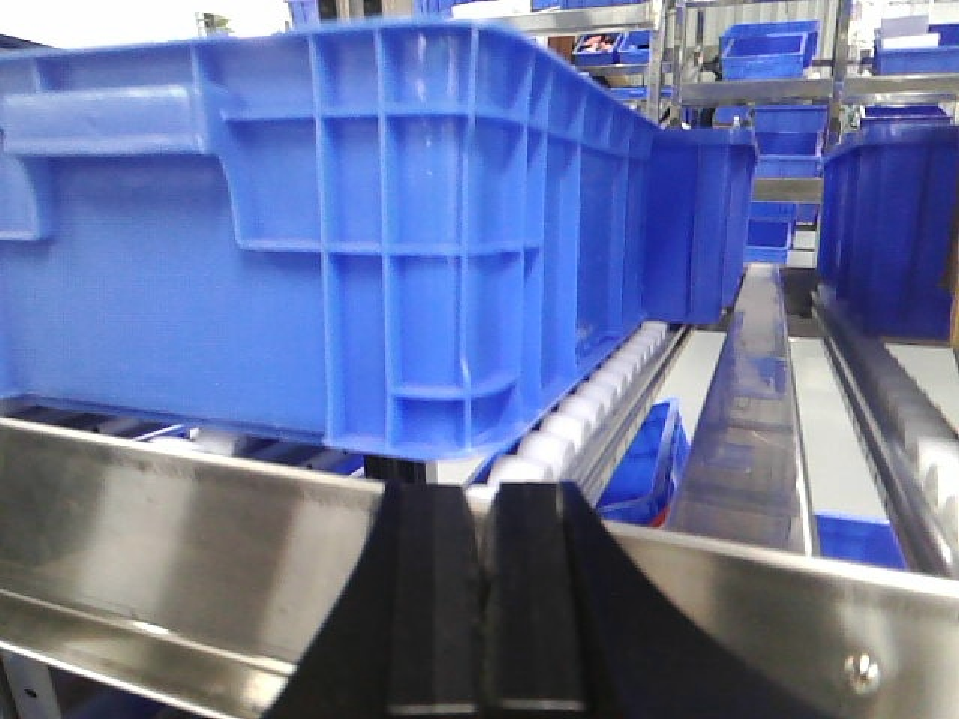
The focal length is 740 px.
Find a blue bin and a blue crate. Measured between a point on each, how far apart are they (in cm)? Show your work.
Blue bin: at (288, 235), depth: about 30.2 cm
Blue crate: at (890, 173), depth: about 61.2 cm
Difference across the image: about 41.7 cm
Depth difference = 61.2 - 30.2 = 31.0 cm
Total distance = sqrt(difference across the image^2 + depth difference^2) = sqrt(41.7^2 + 31.0^2) = 52.0 cm
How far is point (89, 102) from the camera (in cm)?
30.0
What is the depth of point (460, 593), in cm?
8.7
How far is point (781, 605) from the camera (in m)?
0.18
